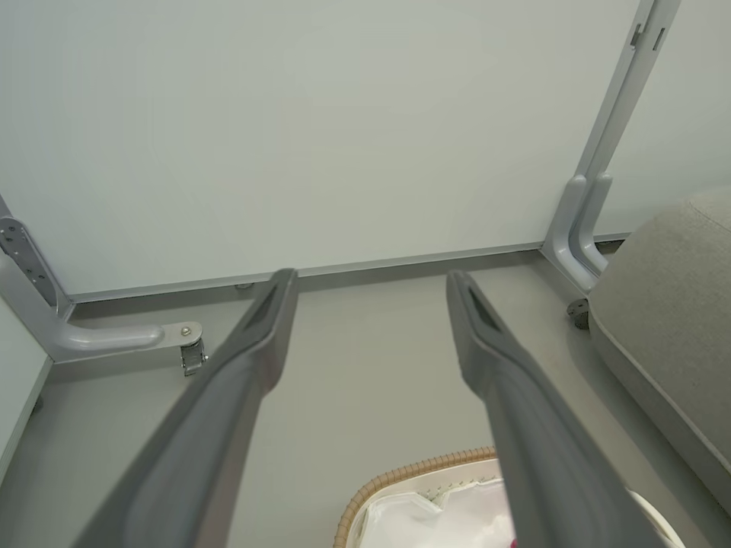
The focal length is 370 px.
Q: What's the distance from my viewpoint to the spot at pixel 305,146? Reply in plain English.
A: Depth: 552 mm.
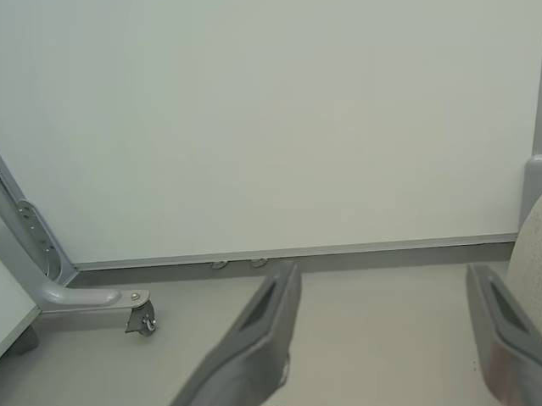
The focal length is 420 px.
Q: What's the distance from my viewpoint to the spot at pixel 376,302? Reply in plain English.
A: Depth: 746 mm.
